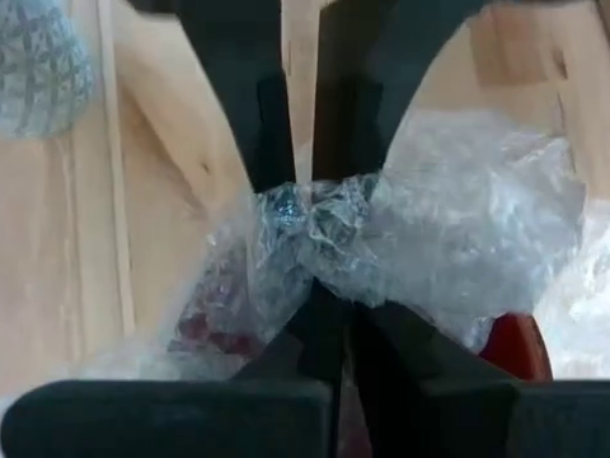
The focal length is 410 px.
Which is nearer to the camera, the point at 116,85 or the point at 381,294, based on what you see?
the point at 381,294

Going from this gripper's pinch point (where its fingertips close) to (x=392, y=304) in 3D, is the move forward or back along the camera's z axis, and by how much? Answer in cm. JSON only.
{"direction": "back", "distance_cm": 2.4}

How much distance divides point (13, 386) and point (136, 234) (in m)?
0.09

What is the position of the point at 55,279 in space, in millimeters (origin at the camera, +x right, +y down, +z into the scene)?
(-111, 22, 185)

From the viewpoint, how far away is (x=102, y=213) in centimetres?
18.7

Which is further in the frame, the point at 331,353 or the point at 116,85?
the point at 116,85

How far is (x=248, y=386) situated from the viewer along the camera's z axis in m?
0.04

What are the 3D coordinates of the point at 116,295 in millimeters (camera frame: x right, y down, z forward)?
(-84, 30, 185)

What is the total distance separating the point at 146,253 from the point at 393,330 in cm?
14.2

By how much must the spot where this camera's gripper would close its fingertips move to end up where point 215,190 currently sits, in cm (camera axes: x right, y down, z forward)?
(-5.4, -3.6, 7.8)

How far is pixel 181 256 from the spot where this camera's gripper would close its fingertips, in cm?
10.4

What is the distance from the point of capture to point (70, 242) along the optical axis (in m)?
0.19

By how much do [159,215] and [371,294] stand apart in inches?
5.23

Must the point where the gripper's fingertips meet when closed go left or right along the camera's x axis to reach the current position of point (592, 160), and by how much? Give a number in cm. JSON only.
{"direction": "right", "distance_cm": 12.1}

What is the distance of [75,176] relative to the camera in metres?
0.19

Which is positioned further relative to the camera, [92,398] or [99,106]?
[99,106]

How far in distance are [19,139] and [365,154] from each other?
180 mm

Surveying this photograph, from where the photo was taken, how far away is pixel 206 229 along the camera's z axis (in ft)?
0.61

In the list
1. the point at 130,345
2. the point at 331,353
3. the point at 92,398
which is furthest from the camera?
the point at 130,345

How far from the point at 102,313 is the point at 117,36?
0.413ft

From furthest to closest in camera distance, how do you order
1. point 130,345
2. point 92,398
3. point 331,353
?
point 130,345, point 331,353, point 92,398

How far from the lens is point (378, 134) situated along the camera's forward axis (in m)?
0.07

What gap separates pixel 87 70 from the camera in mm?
189

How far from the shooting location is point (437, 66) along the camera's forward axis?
19.1 cm

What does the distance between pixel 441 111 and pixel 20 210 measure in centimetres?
19.6

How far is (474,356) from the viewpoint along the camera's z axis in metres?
0.07

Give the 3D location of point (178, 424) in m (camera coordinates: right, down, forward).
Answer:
(-0.011, 0.016, 0.034)
